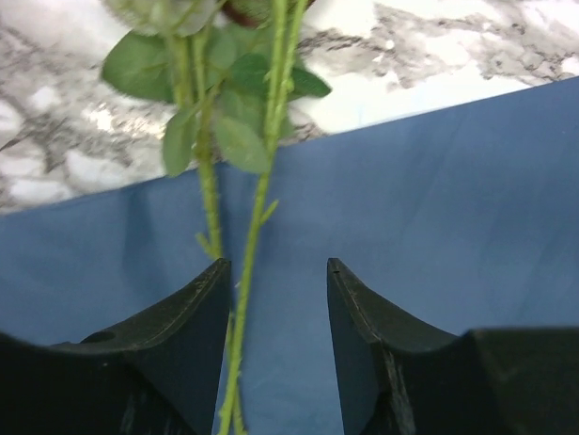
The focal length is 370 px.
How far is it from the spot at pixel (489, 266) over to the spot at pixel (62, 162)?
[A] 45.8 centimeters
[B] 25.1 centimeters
B
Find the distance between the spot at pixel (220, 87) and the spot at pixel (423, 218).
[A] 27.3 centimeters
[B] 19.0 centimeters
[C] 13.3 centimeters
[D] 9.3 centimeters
C
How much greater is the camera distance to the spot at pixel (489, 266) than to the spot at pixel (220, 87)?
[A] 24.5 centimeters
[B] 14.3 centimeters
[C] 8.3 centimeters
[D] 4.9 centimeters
D
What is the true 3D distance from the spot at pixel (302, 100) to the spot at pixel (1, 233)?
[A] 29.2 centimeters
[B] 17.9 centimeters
B
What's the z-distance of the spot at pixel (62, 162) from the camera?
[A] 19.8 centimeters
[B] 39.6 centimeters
A
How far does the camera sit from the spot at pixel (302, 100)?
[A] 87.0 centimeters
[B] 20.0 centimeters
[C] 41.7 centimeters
B
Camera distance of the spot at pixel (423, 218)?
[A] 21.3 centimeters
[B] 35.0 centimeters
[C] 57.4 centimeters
A
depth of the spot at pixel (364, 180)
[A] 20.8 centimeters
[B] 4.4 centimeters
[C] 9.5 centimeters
A
